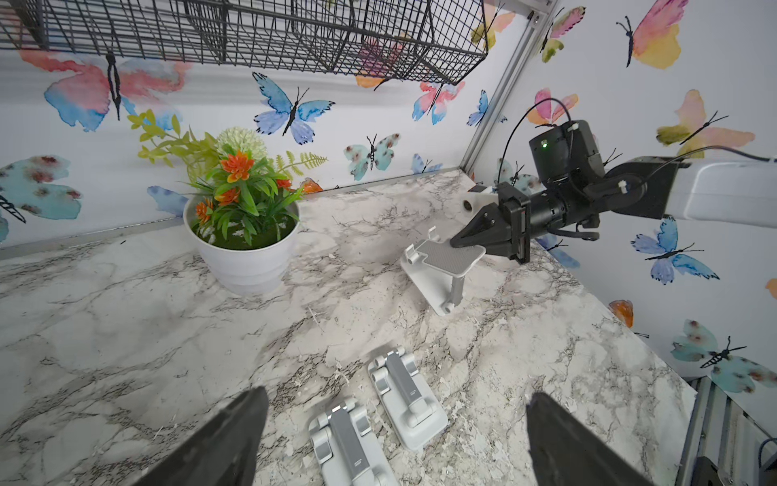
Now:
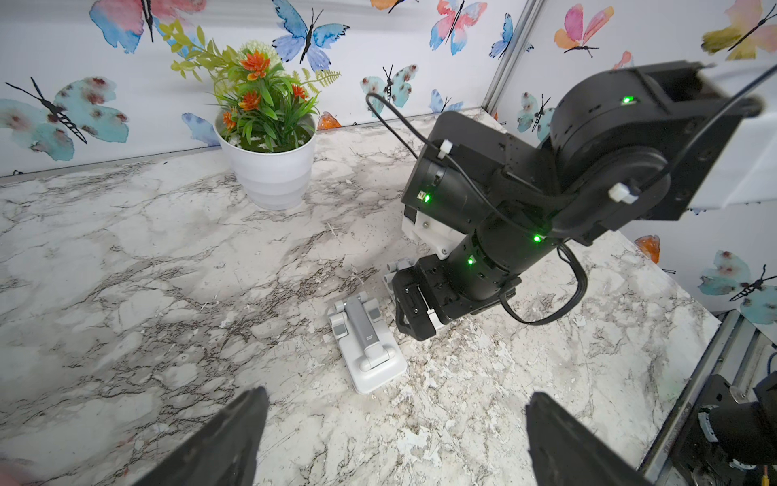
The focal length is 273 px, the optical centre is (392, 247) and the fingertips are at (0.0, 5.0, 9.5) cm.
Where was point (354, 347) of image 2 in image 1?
[340, 472]
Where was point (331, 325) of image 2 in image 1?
[312, 443]
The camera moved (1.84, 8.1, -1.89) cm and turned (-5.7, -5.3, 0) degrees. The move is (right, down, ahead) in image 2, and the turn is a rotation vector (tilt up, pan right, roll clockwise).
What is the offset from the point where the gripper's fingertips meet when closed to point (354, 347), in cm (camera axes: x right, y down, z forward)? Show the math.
Same point in image 1: (340, 472)
Lens distortion: small
Without the rotation = (340, 472) rotated by (5.7, 5.3, 0) degrees = (369, 427)
Disparity in y = 427 - 347 = 80 px
Pixels from centre = 427 - 247 = 180 px
Depth = (focal length · move down - pixels from centre · move ahead) / disparity = (273 · 8.1 - 180 · (-1.89)) / 80 = (2211.3 - (-340.2)) / 80 = 2551.5 / 80 = 31.9 cm
Right of the camera ≈ -4.4 cm
Down from the camera ≈ 10.9 cm
Offset = (right, down, depth) - fingertips = (-4.4, 10.9, 31.9) - (0.0, 5.0, 9.5) = (-4.4, 5.9, 22.4) cm
Between the fingers? no
